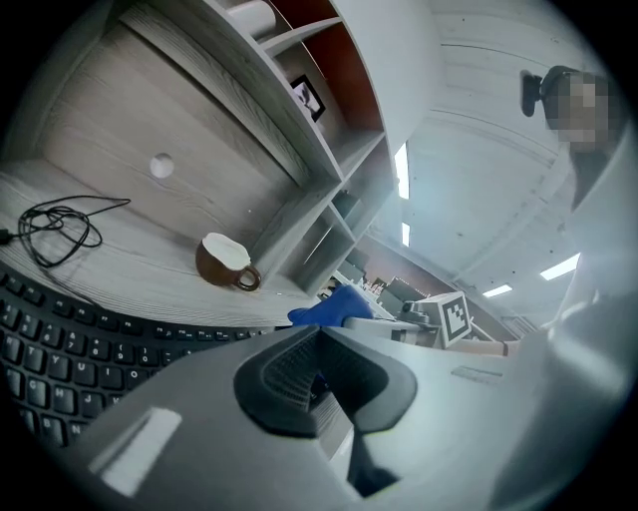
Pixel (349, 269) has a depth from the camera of 279.5cm.
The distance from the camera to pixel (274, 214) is 42.6cm.
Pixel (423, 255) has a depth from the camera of 429.0cm.
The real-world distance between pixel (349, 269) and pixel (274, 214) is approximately 251.2cm.
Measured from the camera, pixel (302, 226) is 35.7cm away.
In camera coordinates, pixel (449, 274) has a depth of 368.2cm.
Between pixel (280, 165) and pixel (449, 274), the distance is 532.4cm.
